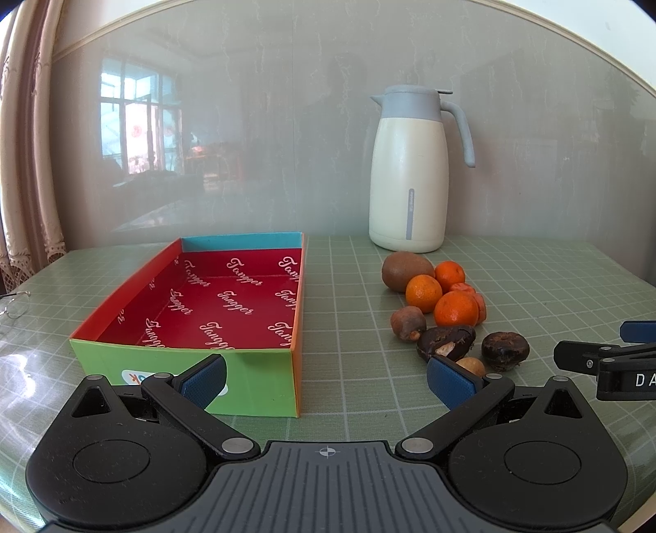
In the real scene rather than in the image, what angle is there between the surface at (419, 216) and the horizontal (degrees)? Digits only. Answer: 87
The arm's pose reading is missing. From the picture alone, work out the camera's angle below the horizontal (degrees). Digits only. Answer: 23
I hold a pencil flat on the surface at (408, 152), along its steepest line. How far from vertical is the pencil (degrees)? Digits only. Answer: 10
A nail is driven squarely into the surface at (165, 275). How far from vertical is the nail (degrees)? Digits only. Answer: 87
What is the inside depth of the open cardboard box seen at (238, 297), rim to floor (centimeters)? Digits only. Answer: 5.8
